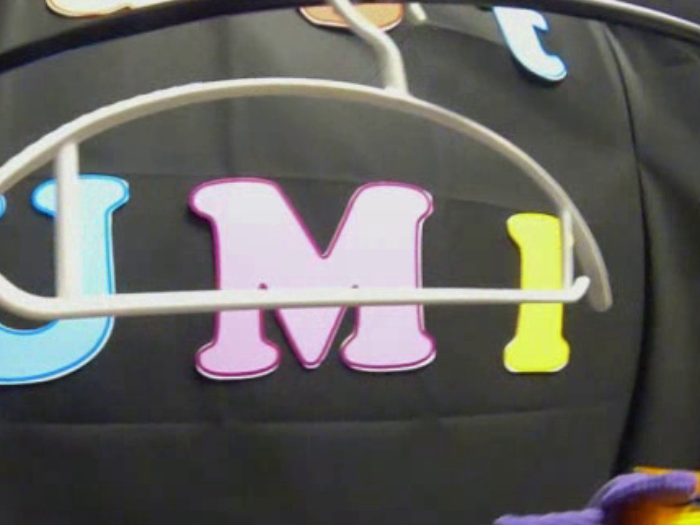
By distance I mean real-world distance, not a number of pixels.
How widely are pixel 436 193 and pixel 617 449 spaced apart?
66.5 centimetres

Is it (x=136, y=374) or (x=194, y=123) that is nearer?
(x=136, y=374)

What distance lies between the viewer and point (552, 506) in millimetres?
823

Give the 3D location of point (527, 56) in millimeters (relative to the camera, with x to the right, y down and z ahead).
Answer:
(394, -484, 948)

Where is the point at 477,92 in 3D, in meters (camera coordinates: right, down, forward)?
(0.248, -0.350, 0.882)

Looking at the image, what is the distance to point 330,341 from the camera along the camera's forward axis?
66.6 centimetres

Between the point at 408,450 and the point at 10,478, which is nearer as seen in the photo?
the point at 10,478

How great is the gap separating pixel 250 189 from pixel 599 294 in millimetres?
495

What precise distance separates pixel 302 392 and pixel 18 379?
14.44 inches

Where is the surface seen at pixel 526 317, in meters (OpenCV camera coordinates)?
(0.288, 0.083, 0.811)

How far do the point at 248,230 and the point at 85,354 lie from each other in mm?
277

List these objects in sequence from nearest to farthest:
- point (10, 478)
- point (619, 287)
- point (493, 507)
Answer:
point (10, 478) → point (493, 507) → point (619, 287)

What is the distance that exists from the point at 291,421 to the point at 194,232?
0.31m

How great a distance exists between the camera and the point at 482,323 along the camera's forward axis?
0.77 meters

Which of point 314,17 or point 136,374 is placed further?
point 314,17

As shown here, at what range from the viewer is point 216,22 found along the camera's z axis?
0.74 metres

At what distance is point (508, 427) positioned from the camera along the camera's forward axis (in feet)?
2.55

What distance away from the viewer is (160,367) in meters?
0.59

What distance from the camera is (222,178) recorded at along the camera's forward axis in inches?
27.20

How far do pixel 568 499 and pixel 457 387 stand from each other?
0.40 metres

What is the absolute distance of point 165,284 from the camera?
2.079ft

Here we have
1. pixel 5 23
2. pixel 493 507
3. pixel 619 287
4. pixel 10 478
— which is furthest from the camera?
pixel 619 287

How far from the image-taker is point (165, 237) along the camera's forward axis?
2.121 ft
